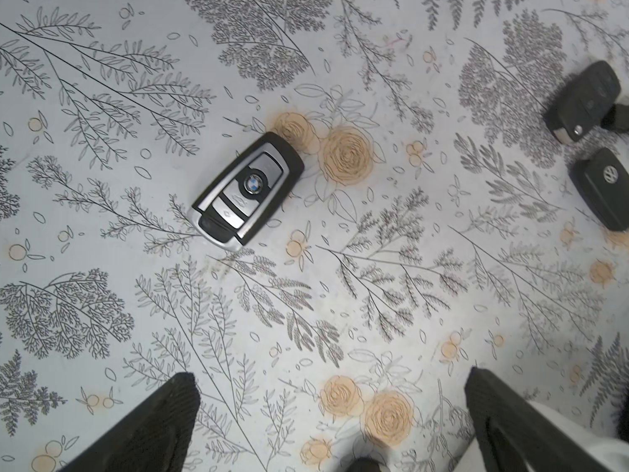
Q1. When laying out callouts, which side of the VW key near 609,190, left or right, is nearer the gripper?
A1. left

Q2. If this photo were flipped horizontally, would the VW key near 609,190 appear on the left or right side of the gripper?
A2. left

